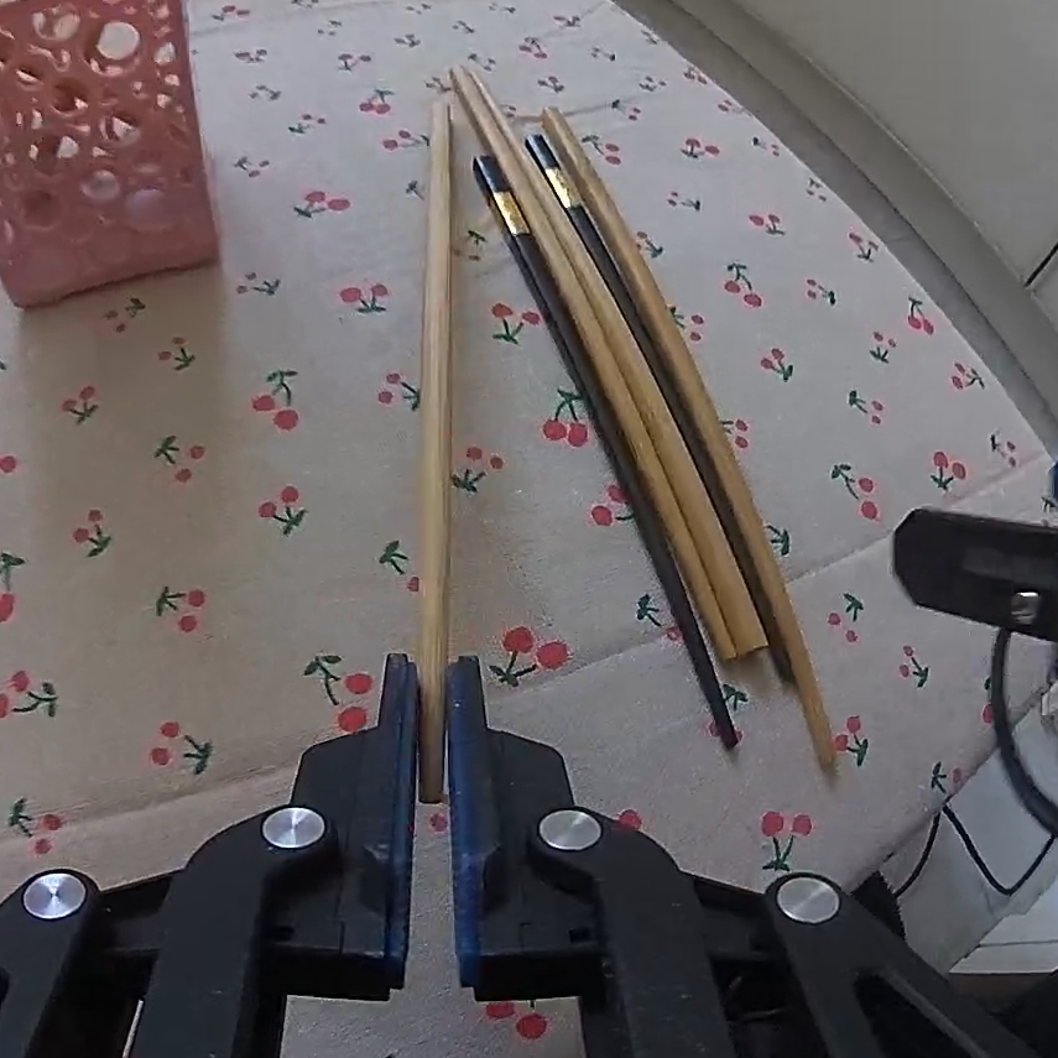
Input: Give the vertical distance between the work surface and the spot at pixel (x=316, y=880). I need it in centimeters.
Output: 8.3 centimetres
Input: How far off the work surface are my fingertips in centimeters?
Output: 3.4 centimetres
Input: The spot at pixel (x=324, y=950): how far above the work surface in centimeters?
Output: 9.0 centimetres
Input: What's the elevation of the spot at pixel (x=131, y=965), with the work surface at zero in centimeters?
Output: 9.1 centimetres
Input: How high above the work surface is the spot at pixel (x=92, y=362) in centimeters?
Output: 0.0 centimetres
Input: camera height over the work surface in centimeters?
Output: 16.5 centimetres
